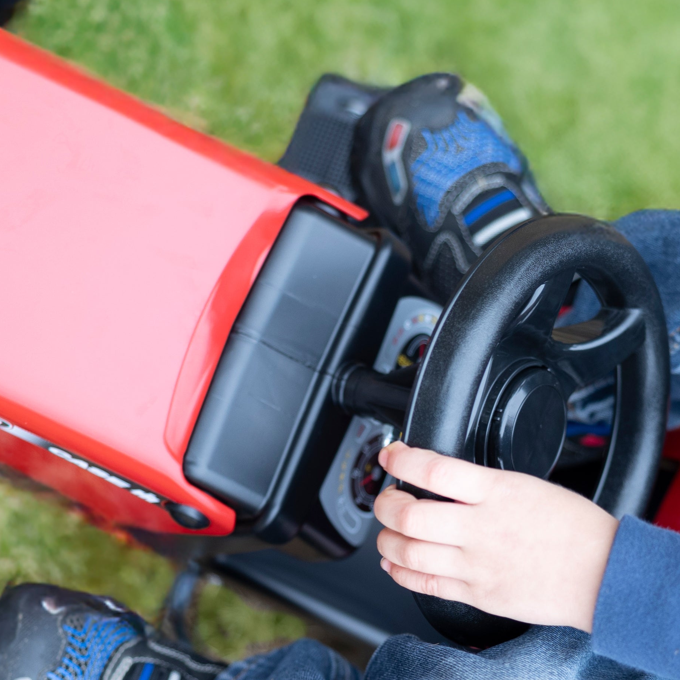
At its longest, the black steering wheel at pixel (537, 374) measures roughly 17 cm.
The image puts the black steering wheel at pixel (537, 374) at a depth of 69 cm.
